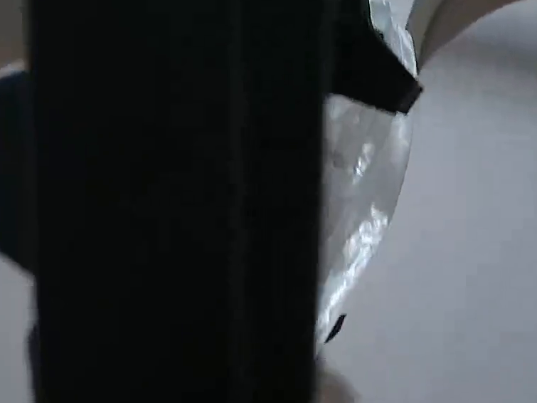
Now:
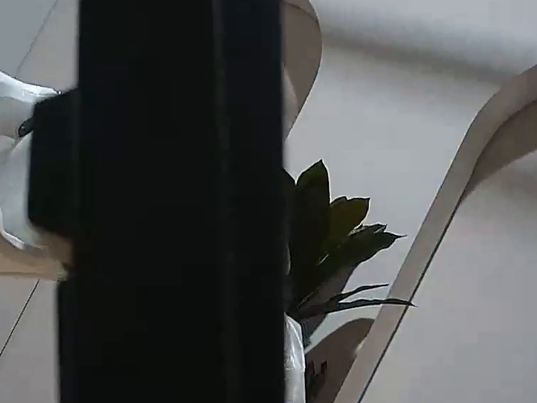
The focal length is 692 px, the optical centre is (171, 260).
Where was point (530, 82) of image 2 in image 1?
out of view
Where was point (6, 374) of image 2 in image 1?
out of view
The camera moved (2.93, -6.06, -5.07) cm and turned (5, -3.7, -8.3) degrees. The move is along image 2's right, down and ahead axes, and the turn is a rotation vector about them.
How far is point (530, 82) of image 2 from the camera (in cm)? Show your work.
Match in image 1: out of view, so can't triangulate
Depth ≈ 182.3 cm
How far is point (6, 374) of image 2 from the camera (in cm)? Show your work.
Match in image 1: out of view, so can't triangulate
Depth ≈ 255.6 cm
